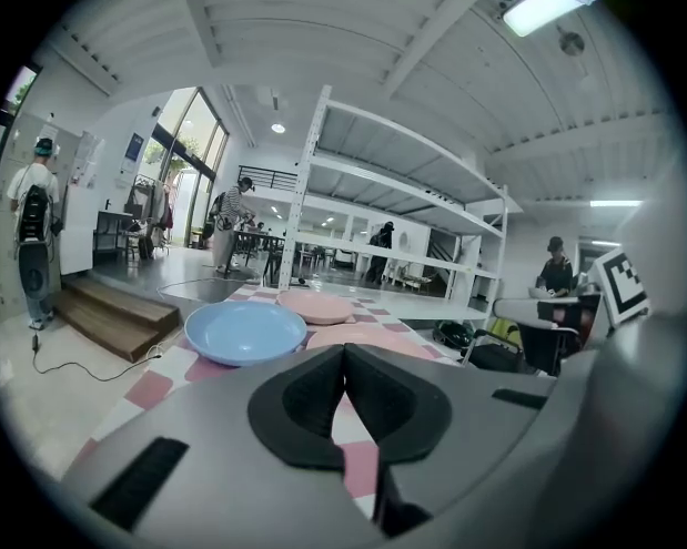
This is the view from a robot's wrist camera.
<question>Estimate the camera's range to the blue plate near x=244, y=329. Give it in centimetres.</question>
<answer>34</answer>
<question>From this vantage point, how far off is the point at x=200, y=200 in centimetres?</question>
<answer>405</answer>
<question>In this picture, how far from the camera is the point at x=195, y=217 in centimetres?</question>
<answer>407</answer>
